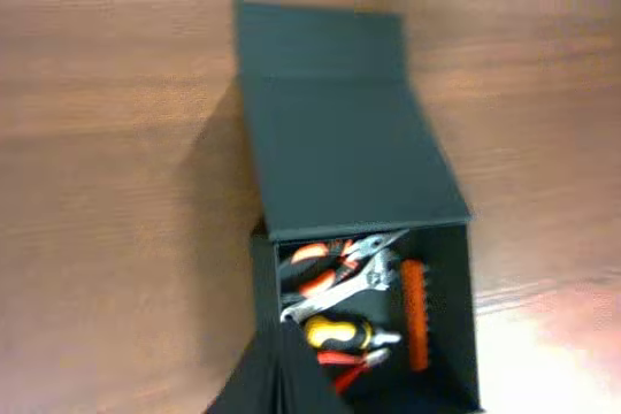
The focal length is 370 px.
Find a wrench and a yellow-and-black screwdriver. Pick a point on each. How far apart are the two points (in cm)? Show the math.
Wrench: pixel (378, 274), depth ≈ 40.1 cm
Yellow-and-black screwdriver: pixel (345, 334), depth ≈ 37.1 cm
Difference in the image plane ≈ 6.8 cm
Depth difference = 40.1 − 37.1 = 3.0 cm
Total distance = √(difference in the image plane² + depth difference²) = √(6.8² + 3.0²) = 7.4 cm
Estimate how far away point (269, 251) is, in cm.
31.0
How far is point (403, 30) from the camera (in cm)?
43.6
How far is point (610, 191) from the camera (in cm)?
52.0
